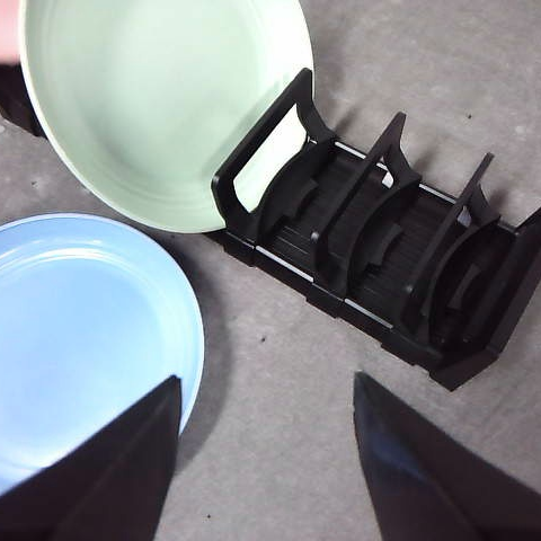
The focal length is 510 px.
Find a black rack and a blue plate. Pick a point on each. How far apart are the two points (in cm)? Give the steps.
Black rack: at (422, 267), depth ≈ 26.5 cm
Blue plate: at (59, 316), depth ≈ 34.1 cm
Offset in the image plane ≈ 22.2 cm
Depth offset = 34.1 - 26.5 = 7.6 cm
Straight-line distance = √(offset in the image plane² + depth offset²) = √(22.2² + 7.6²) = 23.5 cm
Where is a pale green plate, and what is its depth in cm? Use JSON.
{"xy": [147, 89], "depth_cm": 31.6}
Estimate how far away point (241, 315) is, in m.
0.340
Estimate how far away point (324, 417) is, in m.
0.311
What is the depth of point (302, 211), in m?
0.362
